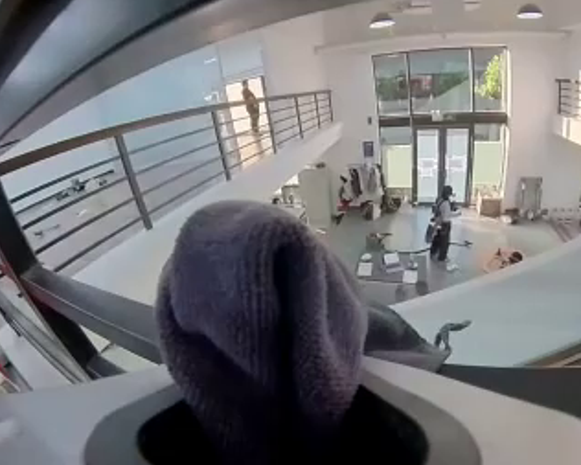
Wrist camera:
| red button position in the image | No red button in this image. |
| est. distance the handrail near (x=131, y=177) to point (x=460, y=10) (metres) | 6.35 |
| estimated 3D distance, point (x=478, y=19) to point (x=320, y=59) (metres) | 3.62 |
